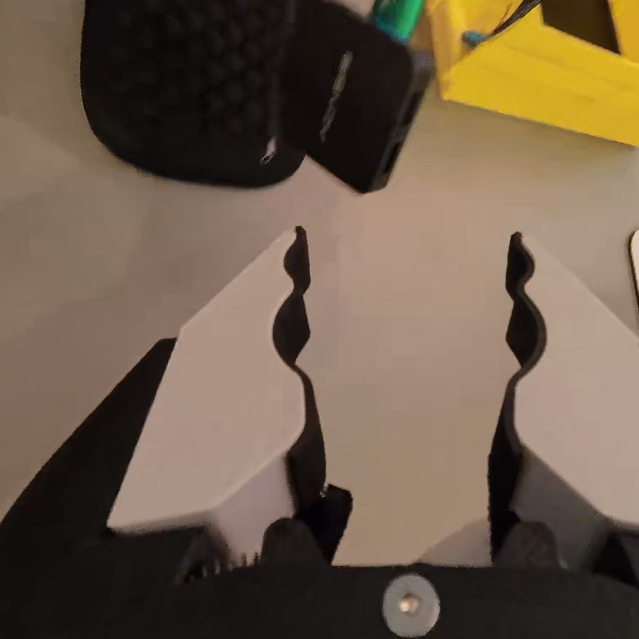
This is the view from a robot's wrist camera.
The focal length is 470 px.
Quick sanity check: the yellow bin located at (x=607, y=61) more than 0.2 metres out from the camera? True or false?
True.
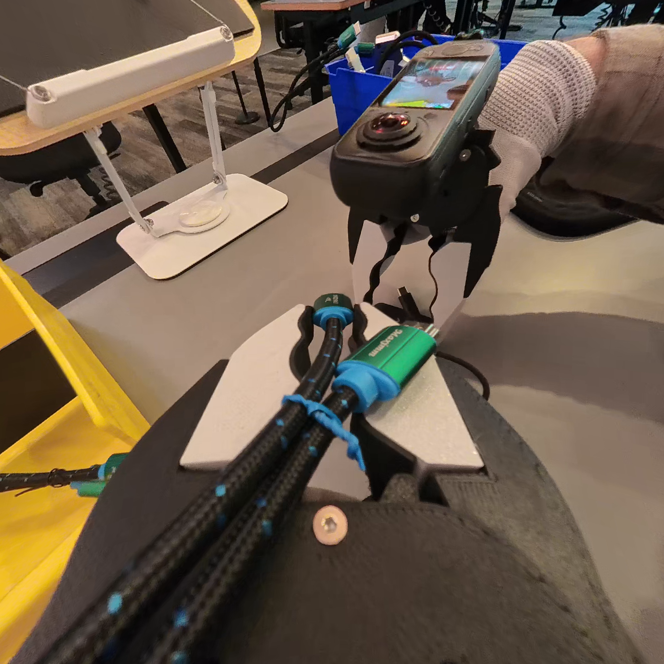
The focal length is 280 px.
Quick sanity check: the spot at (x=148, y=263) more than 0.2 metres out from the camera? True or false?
True.
